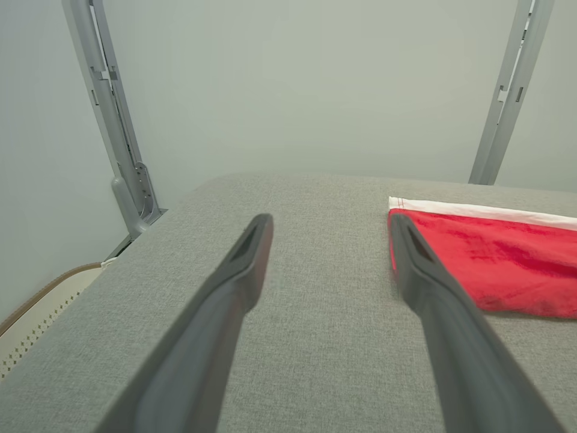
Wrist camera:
range to pixel (161, 61)	770 millimetres
pixel (323, 79) camera depth	713 millimetres
additional distance pixel (296, 205) beyond pixel (125, 260)	55 millimetres
pixel (137, 135) observed depth	900 millimetres
